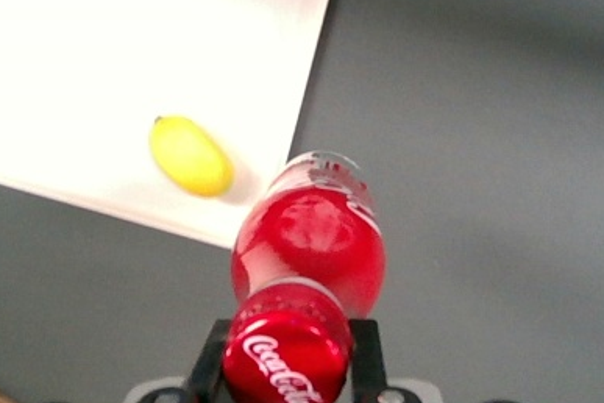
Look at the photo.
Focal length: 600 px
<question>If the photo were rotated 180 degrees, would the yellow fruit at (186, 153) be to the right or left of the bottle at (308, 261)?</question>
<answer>Right.</answer>
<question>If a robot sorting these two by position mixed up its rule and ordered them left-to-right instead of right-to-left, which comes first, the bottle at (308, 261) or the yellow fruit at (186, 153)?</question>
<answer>The yellow fruit.</answer>
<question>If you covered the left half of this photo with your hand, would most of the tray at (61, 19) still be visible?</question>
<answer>No.</answer>
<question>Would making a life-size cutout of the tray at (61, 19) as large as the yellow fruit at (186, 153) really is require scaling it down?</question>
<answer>Yes.</answer>
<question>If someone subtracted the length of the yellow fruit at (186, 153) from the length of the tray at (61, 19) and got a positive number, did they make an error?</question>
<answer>No.</answer>
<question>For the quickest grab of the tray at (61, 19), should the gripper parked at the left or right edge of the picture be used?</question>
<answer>Left.</answer>
